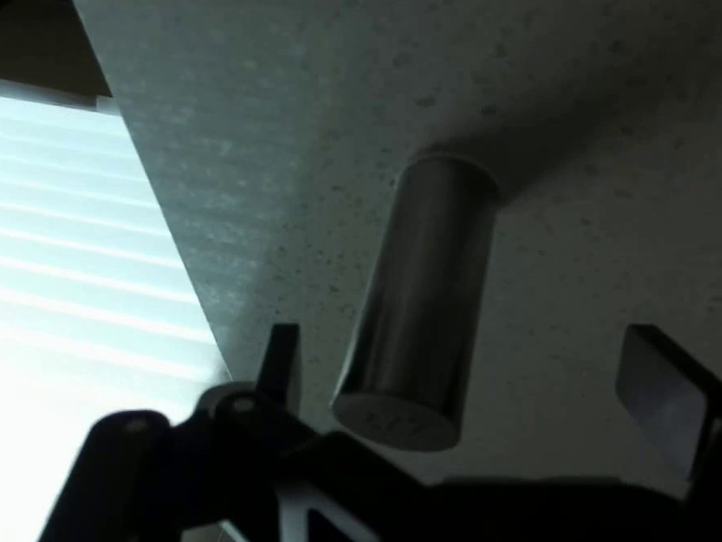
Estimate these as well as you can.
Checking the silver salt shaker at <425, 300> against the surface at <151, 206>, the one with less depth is the silver salt shaker at <425, 300>.
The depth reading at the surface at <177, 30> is seventeen centimetres.
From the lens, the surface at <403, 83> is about sixteen centimetres away.
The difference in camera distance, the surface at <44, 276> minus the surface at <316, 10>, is sixty-six centimetres.
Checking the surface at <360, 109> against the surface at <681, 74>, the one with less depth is the surface at <681, 74>.
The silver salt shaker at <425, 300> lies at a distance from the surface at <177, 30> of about ten centimetres.
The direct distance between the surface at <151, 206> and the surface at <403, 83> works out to eighty centimetres.
